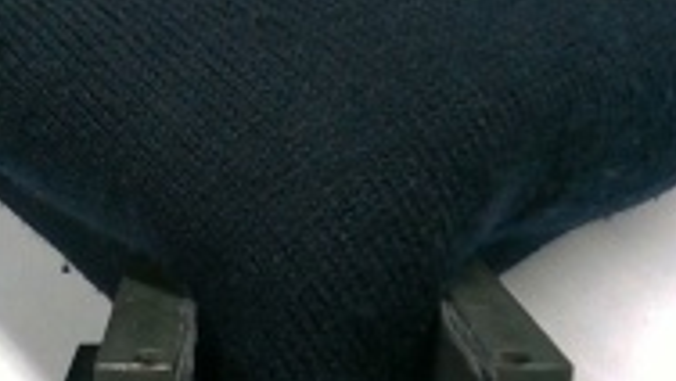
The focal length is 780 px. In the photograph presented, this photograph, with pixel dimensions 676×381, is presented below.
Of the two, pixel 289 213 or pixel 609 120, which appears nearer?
pixel 289 213

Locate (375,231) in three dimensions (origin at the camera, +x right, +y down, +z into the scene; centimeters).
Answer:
(0.4, 0.4, 8.2)

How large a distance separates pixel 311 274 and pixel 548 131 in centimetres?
3.8

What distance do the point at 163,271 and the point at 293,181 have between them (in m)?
0.02

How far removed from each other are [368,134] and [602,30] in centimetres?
4.0

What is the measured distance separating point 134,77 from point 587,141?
0.186 feet

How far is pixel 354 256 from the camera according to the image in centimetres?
8.1

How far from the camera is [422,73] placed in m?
0.10

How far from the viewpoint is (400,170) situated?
0.286 feet

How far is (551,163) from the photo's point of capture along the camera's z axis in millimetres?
101

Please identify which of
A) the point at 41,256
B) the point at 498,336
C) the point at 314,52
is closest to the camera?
the point at 498,336

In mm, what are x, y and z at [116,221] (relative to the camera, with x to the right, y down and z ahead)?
(-26, 4, 89)

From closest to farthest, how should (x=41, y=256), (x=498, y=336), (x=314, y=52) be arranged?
(x=498, y=336) → (x=314, y=52) → (x=41, y=256)

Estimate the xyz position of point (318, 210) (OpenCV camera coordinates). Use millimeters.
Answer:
(-2, 2, 82)

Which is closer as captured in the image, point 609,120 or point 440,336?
point 440,336

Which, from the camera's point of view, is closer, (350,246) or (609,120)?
(350,246)

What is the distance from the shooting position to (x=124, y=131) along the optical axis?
0.289ft

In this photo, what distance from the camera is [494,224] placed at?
0.10 metres

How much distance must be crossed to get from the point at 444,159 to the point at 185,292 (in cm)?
3.2

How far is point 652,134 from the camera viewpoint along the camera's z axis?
0.360ft

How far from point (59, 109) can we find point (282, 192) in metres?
0.03

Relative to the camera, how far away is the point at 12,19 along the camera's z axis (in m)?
0.10

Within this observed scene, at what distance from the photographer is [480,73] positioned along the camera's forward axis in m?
0.10
